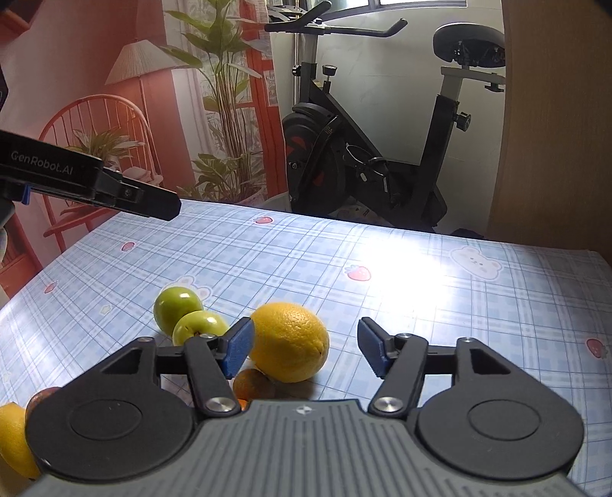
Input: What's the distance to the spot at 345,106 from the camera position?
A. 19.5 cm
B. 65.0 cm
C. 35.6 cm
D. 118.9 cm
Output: D. 118.9 cm
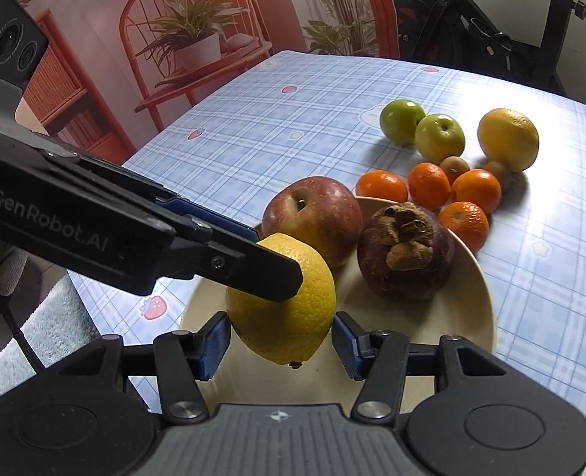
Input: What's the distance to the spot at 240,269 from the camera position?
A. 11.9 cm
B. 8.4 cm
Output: A. 11.9 cm
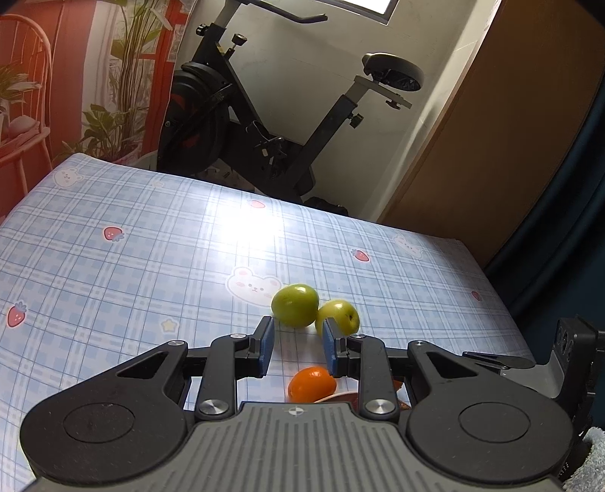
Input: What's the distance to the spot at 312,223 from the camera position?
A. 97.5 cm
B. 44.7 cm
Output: B. 44.7 cm
